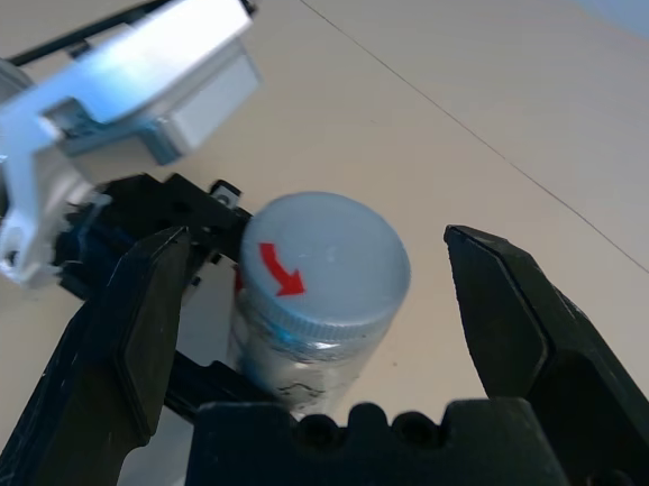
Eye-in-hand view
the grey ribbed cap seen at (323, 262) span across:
2.0in
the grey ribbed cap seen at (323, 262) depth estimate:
5.2in
